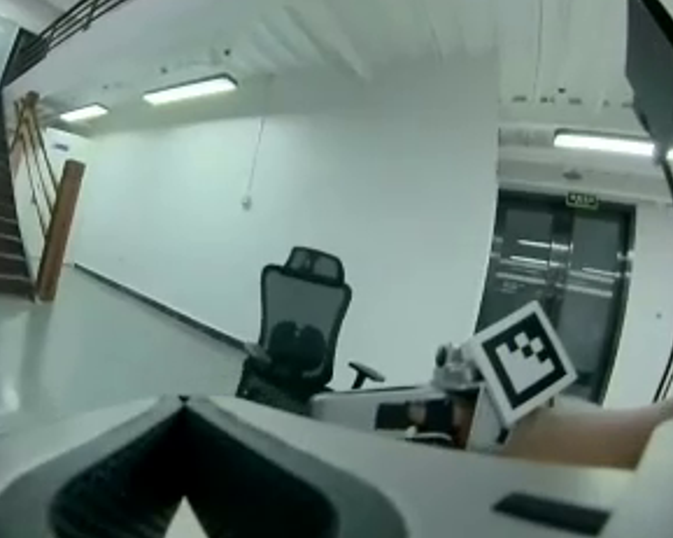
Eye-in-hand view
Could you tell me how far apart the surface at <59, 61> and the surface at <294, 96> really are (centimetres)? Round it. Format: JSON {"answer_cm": 292}
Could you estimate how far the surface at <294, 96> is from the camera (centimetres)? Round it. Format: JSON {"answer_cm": 302}
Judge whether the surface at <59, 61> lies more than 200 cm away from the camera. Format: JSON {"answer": true}
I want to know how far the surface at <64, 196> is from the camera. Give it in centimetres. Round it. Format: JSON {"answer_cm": 224}
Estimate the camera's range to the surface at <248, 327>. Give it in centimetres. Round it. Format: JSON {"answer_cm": 298}
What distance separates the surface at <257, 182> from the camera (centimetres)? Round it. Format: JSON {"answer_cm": 310}
